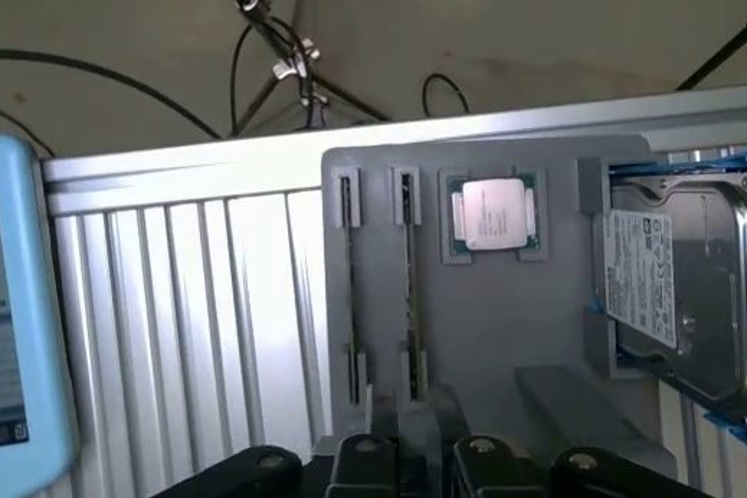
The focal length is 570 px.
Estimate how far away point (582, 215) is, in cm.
35.6
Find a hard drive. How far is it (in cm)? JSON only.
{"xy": [713, 318], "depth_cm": 22.9}
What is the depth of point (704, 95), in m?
0.364
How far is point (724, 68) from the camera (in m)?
1.168
